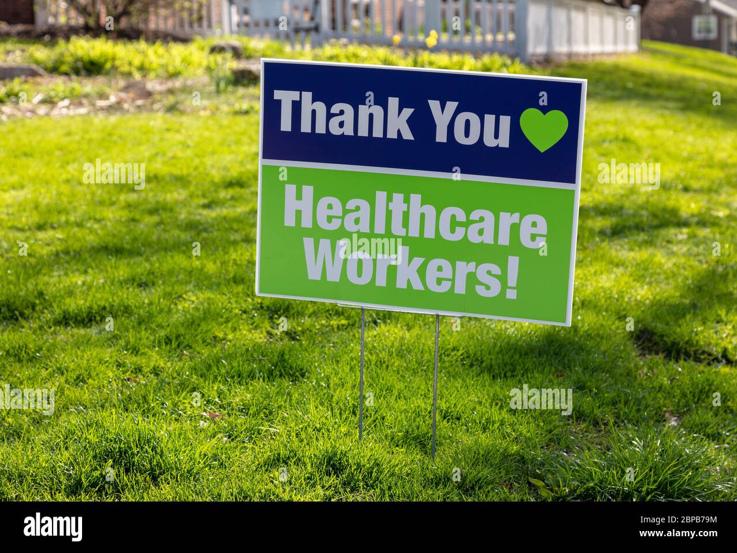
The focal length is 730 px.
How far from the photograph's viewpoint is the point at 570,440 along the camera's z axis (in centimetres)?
352

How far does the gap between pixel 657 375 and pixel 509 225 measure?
1.64 m

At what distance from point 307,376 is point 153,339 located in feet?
3.25

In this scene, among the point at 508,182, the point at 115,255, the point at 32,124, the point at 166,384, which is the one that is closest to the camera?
the point at 508,182

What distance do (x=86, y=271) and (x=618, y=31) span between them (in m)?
23.4

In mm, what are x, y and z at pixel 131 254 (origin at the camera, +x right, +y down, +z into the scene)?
(-1791, -164, 5544)

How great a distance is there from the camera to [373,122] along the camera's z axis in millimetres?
3141

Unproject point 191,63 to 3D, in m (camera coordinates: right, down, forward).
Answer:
(-3.23, -3.87, 13.38)

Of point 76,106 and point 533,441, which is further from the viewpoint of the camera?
point 76,106

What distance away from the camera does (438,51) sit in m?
15.9

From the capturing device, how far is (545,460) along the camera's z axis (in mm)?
3320

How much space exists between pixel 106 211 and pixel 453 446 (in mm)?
4249

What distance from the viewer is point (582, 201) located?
24.8 ft

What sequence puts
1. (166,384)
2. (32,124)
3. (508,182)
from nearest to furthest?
(508,182) < (166,384) < (32,124)

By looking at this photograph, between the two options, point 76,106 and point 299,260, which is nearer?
point 299,260

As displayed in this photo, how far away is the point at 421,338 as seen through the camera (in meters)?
4.43

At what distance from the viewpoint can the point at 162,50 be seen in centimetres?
1403

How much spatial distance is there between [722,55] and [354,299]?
118 feet

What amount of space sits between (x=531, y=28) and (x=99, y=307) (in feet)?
45.2

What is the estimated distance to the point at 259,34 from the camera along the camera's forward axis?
1832 centimetres

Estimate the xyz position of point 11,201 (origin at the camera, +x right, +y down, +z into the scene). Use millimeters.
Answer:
(-3180, -667, 6544)
